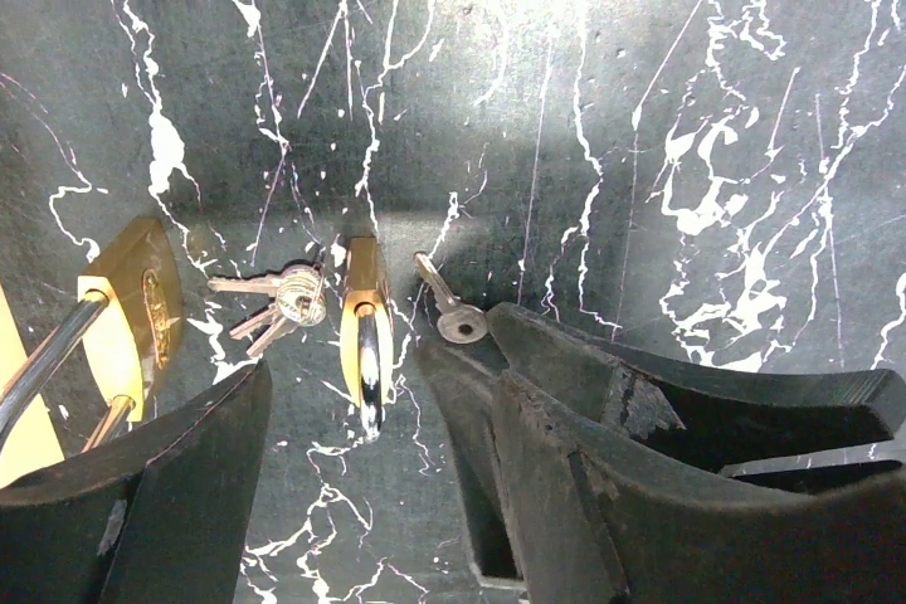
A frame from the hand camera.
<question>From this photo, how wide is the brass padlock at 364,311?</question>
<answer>17 mm</answer>
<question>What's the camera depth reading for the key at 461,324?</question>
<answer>220 mm</answer>
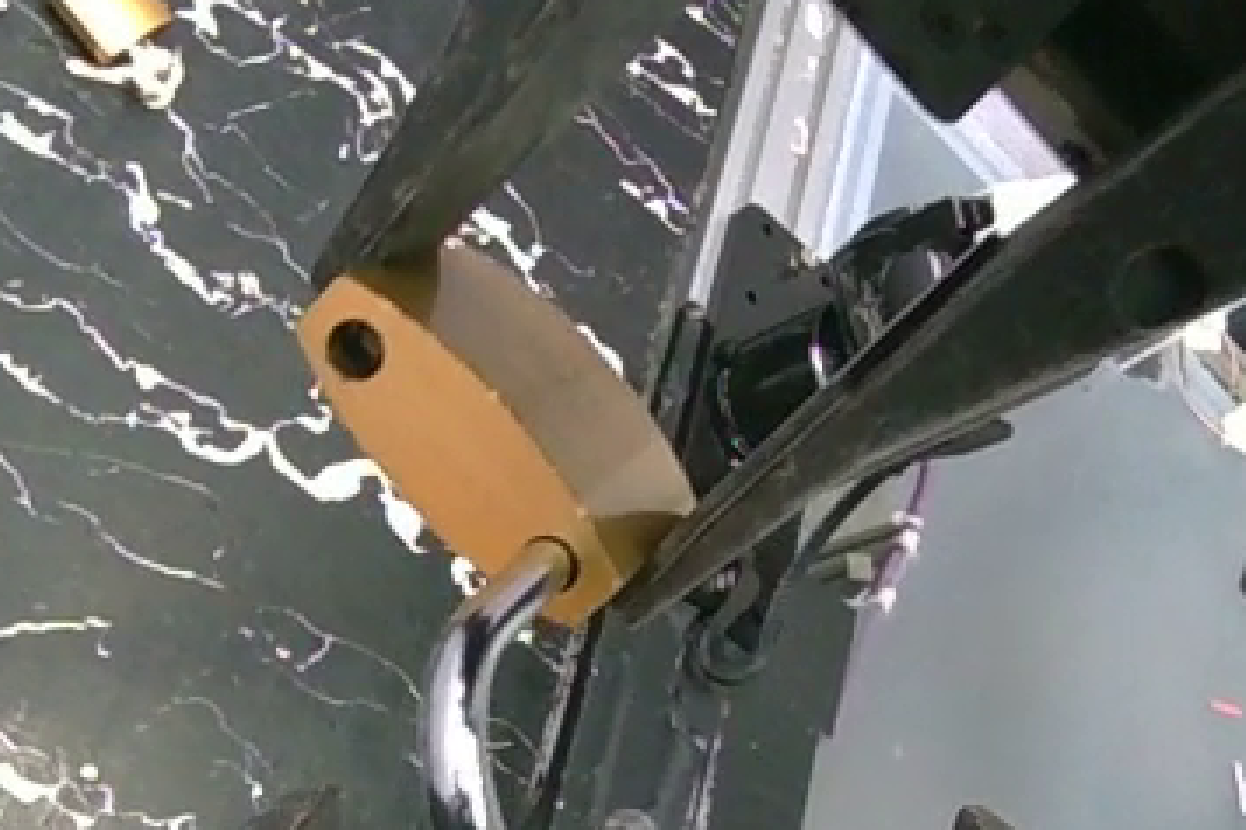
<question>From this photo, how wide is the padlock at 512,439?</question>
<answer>46 mm</answer>
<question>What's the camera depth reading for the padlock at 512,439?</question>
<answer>170 mm</answer>
